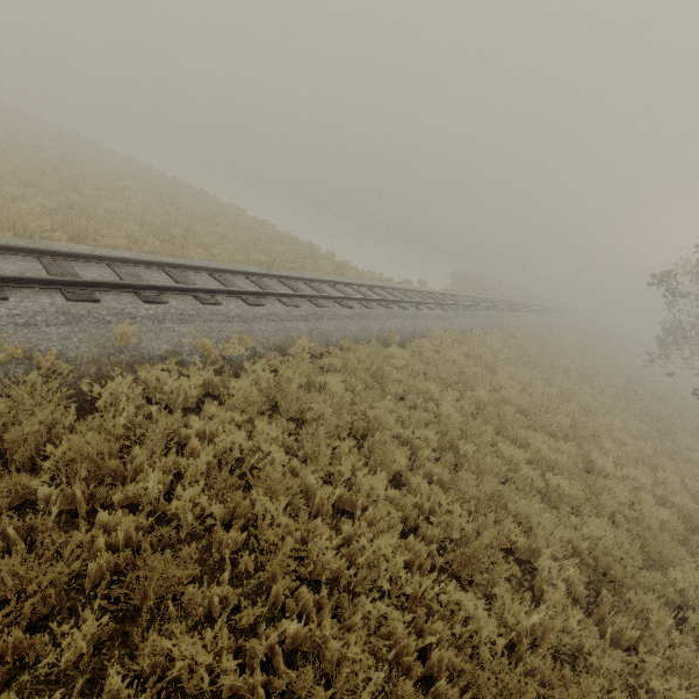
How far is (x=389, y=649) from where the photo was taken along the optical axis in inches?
143

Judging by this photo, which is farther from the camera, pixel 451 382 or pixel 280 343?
pixel 451 382

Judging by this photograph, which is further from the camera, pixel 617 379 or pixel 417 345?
pixel 617 379

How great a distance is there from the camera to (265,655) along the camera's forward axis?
10.8 feet

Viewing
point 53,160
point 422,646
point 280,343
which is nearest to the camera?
point 422,646

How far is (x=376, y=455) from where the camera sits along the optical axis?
18.8ft

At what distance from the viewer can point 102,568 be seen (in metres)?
3.30

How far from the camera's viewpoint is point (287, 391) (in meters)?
6.37

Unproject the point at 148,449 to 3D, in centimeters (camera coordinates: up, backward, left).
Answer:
(-125, -456, 249)

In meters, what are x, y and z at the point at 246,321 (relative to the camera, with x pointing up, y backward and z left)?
(0.65, -8.57, 2.37)

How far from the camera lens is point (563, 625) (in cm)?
458

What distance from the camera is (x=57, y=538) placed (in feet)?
11.5

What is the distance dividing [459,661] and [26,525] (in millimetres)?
4237

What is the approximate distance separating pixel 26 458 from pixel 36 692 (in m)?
2.26

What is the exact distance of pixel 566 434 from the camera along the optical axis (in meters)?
10.2

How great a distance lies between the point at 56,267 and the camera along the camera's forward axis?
713 centimetres

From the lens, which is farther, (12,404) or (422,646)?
(12,404)

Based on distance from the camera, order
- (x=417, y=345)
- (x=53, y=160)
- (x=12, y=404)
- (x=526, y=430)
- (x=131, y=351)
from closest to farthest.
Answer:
(x=12, y=404)
(x=131, y=351)
(x=526, y=430)
(x=417, y=345)
(x=53, y=160)
